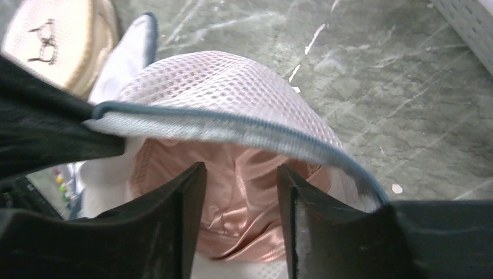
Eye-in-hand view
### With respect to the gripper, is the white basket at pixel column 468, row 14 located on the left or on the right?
right

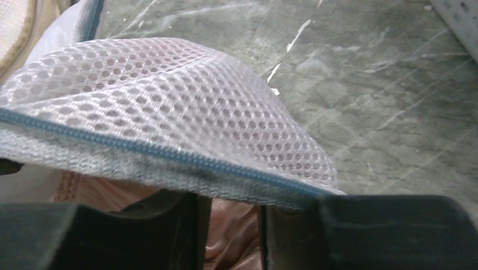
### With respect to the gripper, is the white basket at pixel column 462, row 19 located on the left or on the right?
right

